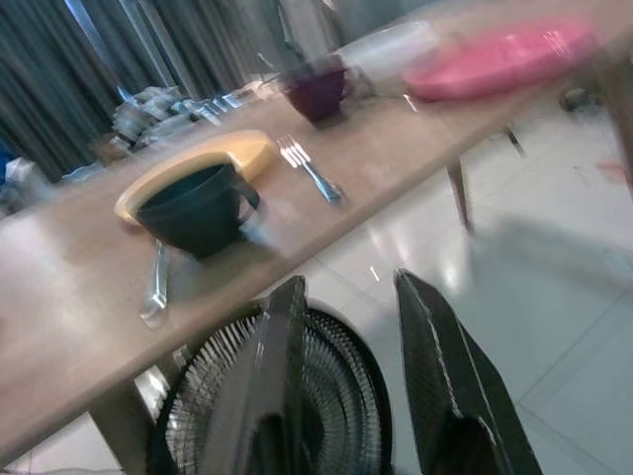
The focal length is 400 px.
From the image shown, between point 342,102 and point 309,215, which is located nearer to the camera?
point 309,215

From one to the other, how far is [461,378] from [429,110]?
1.513ft

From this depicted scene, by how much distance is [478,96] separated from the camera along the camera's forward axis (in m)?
0.44

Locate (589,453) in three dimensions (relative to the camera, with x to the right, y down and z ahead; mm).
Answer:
(492, 396, 721)

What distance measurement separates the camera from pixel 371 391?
0.54 metres

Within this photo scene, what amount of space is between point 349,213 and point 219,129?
59.9cm

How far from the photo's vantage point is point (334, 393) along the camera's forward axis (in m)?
0.52

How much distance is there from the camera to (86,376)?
27.5 cm

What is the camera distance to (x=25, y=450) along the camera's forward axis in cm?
25.6

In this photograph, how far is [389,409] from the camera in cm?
54.7

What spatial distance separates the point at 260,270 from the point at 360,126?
0.905ft

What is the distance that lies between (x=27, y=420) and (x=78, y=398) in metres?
0.03

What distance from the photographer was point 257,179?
0.48 m

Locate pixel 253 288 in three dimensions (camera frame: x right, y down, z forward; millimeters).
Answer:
(-50, 41, 311)

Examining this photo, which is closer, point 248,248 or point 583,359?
point 248,248

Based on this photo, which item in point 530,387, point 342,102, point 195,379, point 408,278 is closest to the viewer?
point 408,278

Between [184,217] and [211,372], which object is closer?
[184,217]

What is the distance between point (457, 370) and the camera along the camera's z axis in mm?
70

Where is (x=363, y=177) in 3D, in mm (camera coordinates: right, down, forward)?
(44, -55, 389)

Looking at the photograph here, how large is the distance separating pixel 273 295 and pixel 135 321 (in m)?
0.26

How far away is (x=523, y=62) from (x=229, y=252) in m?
0.36

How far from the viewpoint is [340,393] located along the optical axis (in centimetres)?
51.9

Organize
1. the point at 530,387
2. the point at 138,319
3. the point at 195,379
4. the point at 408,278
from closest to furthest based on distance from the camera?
the point at 408,278 → the point at 138,319 → the point at 195,379 → the point at 530,387
